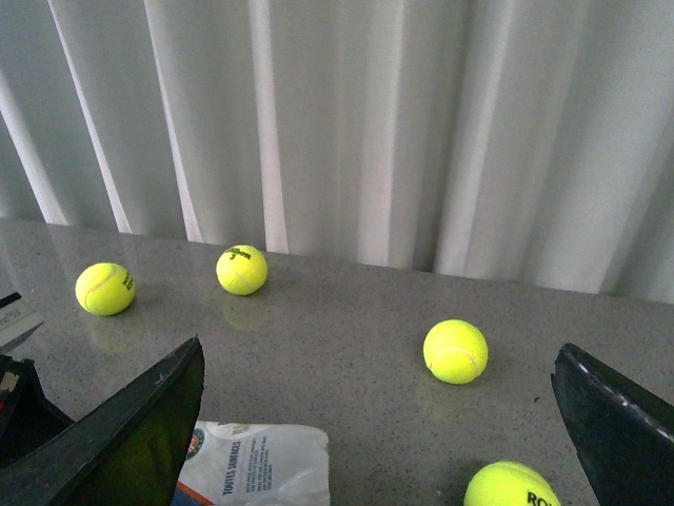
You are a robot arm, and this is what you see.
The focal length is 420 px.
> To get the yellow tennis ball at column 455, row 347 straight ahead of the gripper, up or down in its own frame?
down
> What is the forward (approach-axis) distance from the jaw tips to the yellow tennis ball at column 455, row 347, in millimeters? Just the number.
251
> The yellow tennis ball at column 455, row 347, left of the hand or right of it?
right
